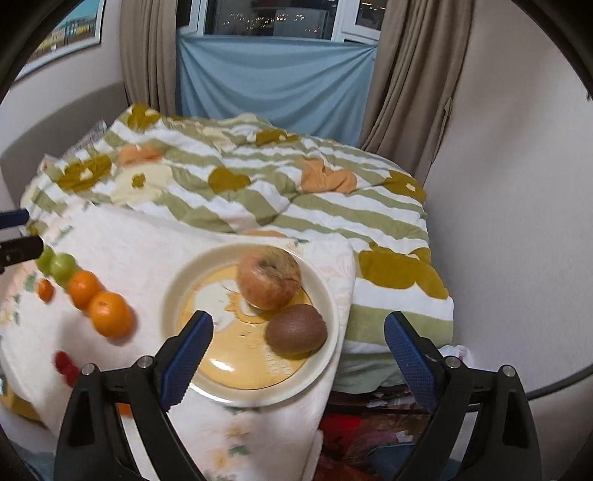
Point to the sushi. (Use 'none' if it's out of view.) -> none
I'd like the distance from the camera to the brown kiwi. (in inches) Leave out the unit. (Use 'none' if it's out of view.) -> 8.4
